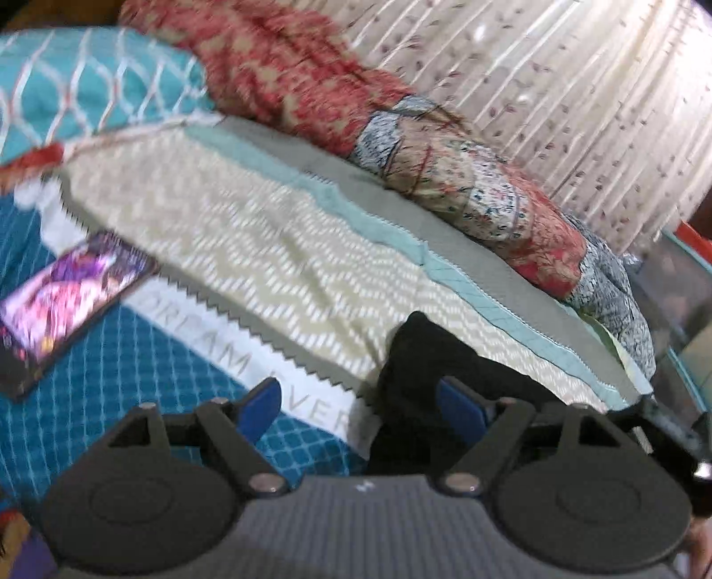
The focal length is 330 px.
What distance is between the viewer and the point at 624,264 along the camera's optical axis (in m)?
1.249

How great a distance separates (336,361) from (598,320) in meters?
0.881

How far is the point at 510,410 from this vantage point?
0.094 m

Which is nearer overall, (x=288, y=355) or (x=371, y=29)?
(x=288, y=355)

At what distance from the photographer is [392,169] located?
2.073ft

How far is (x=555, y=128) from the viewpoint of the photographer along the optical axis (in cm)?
107.4

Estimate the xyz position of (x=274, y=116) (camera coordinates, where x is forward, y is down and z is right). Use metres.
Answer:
(0.574, -0.381, -0.182)

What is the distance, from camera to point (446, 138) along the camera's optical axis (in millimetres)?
811

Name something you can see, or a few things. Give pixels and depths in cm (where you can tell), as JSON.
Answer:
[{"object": "pants", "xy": [426, 370]}, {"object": "zigzag-patterned bedspread", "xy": [285, 250], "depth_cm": 31.3}, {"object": "curtain", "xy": [556, 80], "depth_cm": 95.2}, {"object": "red pillow", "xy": [285, 67], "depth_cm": 60.5}, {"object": "phone", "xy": [66, 307]}]

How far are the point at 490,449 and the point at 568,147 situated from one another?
1506 mm

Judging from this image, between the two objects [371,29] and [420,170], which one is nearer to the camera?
[420,170]

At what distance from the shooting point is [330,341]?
262 mm

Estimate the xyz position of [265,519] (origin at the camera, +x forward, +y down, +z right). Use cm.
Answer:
(4.6, 3.6, -1.7)

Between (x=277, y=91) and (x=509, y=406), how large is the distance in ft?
2.311

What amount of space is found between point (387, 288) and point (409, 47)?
3.859 feet

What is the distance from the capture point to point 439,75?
103.3 cm

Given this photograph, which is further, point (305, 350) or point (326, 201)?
point (326, 201)

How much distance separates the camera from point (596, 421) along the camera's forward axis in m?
0.074
